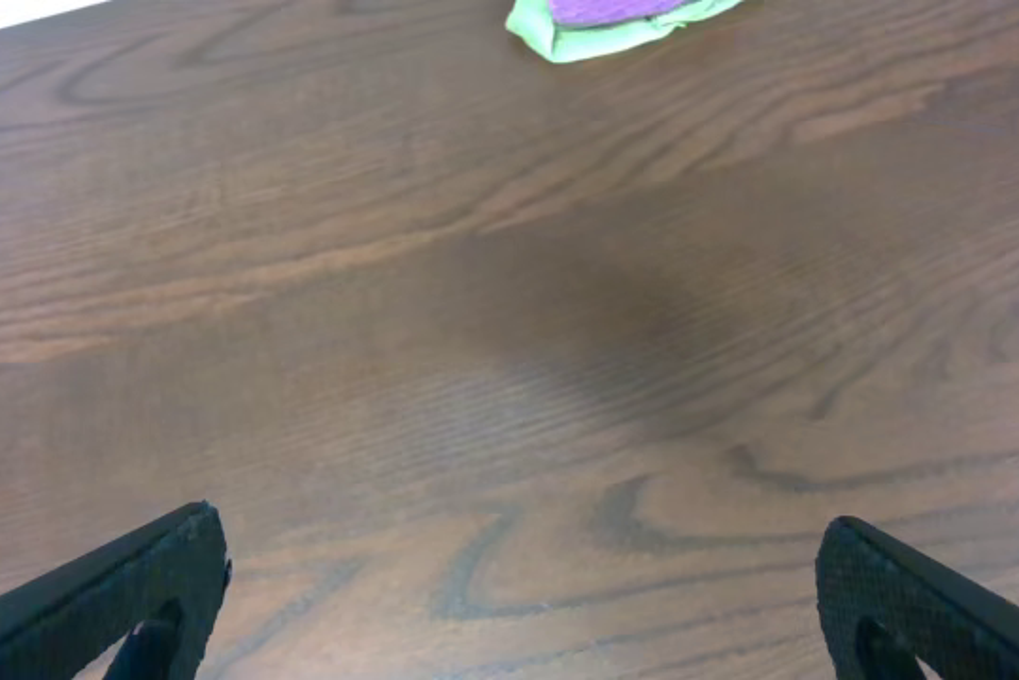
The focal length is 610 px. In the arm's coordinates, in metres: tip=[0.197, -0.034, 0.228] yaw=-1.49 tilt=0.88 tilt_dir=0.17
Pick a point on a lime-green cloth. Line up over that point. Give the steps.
Lime-green cloth: at (567, 44)
Spot straight below the gripper: (566, 611)
Gap right in the image: about 0.010 m
Gap up in the image: about 0.388 m
Image right, in the arm's axes = (cos(yaw), sin(yaw)) = (cos(-1.49), sin(-1.49)) = (0.081, -0.997)
Image up, in the arm's axes = (-sin(yaw), cos(yaw)) = (0.997, 0.081)
Move = gap right * image right + gap up * image up = 0.010 * (0.081, -0.997) + 0.388 * (0.997, 0.081) = (0.388, 0.021) m
New position = tip + move = (0.197, -0.034) + (0.388, 0.021) = (0.585, -0.013) m
Distance to move = sqrt(0.388^2 + 0.021^2) = 0.389 m
Lined up before moving (within 0.02 m)? 0.389 >= 0.02, so no
